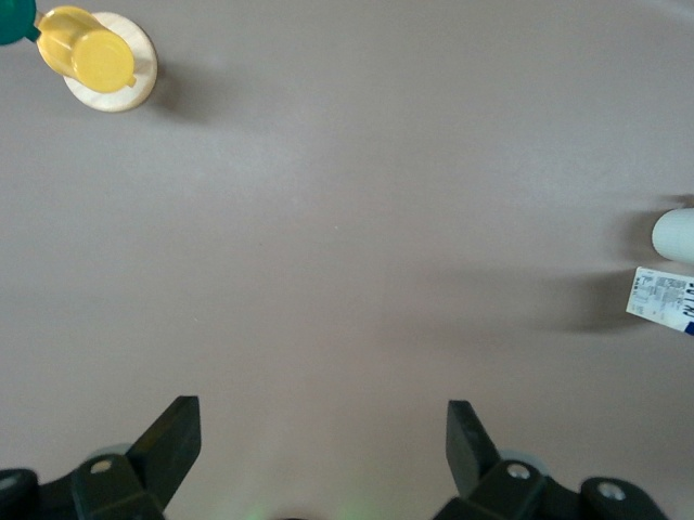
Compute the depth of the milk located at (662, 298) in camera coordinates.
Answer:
About 57.0cm
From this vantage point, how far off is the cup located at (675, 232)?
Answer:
About 57.8cm
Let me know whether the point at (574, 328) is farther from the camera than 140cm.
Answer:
No
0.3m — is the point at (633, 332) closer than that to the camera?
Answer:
No
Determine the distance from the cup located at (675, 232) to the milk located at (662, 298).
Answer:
About 9.5cm
